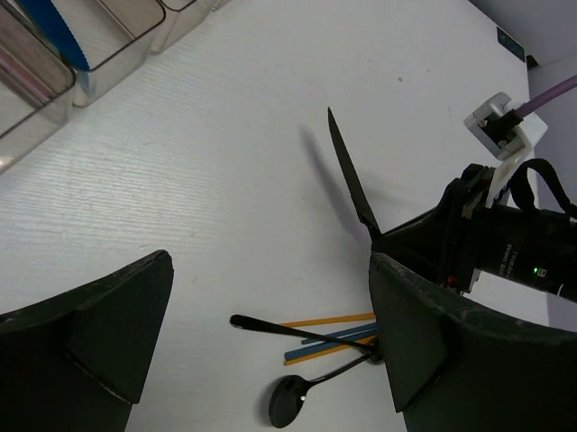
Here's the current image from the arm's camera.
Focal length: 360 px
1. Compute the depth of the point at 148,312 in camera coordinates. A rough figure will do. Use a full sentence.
The picture puts the point at 148,312 at a depth of 125 mm.
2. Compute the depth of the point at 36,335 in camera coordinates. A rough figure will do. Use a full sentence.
The picture puts the point at 36,335 at a depth of 69 mm.
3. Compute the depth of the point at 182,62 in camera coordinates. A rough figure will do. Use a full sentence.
The picture puts the point at 182,62 at a depth of 307 mm.
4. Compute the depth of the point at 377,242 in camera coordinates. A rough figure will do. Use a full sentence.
The picture puts the point at 377,242 at a depth of 350 mm.
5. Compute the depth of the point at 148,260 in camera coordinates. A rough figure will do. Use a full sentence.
The picture puts the point at 148,260 at a depth of 129 mm.
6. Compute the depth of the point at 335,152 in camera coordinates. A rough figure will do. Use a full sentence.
The picture puts the point at 335,152 at a depth of 390 mm.
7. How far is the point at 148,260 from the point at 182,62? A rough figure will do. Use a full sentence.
The point at 148,260 and the point at 182,62 are 237 mm apart.
